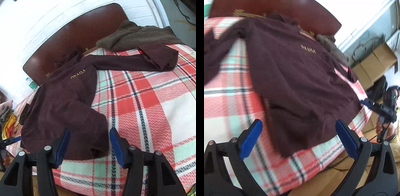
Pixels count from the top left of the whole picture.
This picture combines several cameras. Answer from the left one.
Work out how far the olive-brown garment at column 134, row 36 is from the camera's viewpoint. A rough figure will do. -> ~0.29 meters
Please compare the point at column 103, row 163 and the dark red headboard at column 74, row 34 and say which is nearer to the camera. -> The point at column 103, row 163
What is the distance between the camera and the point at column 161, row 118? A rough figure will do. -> ~0.12 meters
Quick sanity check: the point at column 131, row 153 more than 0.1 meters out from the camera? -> No
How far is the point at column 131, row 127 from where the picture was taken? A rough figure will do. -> ~0.14 meters
